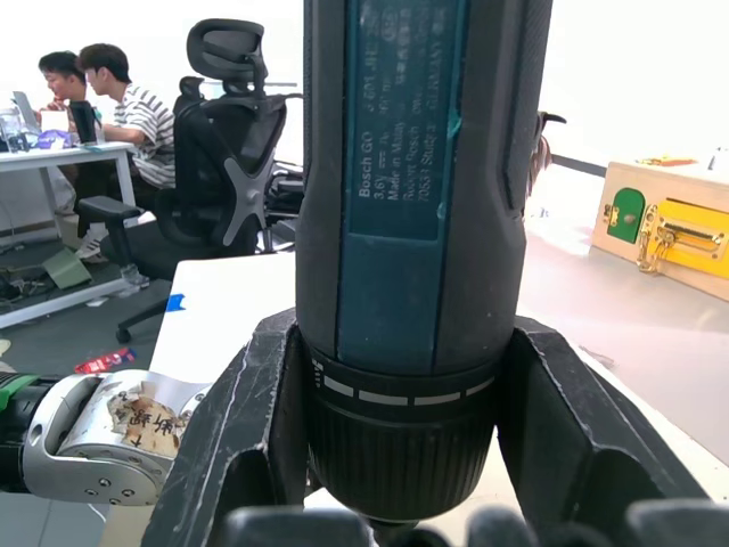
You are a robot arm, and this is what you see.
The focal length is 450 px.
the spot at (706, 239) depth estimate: 53.5 cm
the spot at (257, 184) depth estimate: 151.0 cm
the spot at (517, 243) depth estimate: 6.7 cm
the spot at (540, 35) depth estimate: 6.1 cm
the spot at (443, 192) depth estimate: 6.0 cm
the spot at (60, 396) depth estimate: 21.4 cm
